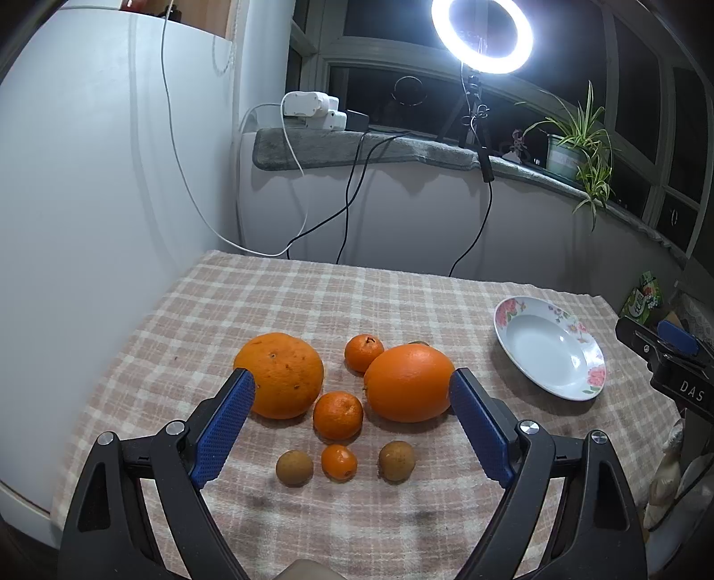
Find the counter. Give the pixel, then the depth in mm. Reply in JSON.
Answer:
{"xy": [312, 290], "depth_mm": 360}

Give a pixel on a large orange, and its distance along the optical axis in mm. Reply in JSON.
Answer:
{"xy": [280, 374], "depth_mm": 190}

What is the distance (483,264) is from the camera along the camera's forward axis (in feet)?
1.890

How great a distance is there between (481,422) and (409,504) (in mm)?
132

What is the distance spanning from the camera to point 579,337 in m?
0.281

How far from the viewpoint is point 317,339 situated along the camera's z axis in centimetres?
29.0

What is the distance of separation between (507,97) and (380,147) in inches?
39.95

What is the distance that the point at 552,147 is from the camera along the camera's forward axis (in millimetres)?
475

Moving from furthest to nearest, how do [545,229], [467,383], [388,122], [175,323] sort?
[388,122]
[545,229]
[175,323]
[467,383]

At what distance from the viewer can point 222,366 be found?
0.801 ft

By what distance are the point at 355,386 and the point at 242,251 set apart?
47.1 cm

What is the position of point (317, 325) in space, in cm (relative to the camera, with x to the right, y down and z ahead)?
(-3.9, 3.3, 30.7)

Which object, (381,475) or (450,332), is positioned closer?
(381,475)

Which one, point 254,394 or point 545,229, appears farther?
point 545,229

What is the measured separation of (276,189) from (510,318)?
478 mm

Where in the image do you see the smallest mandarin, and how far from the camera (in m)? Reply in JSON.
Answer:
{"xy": [338, 461], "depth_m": 0.166}

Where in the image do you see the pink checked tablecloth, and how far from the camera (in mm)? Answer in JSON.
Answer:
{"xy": [290, 294], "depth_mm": 350}

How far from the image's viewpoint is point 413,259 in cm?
58.3

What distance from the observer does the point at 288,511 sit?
14.3 centimetres

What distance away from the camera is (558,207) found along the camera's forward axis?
468 mm

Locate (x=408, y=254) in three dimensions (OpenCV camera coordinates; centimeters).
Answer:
(12.4, -9.2, 57.7)
